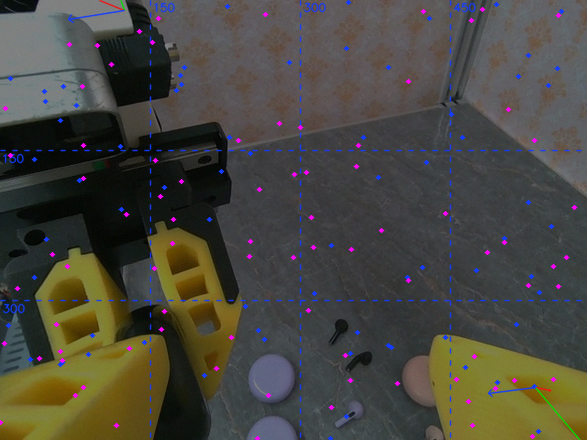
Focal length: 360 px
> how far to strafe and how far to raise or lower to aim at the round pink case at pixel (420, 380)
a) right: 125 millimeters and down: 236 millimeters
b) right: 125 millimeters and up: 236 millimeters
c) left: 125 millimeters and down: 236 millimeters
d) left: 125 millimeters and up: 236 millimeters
a)
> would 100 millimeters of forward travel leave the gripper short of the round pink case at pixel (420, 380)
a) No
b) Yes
b)
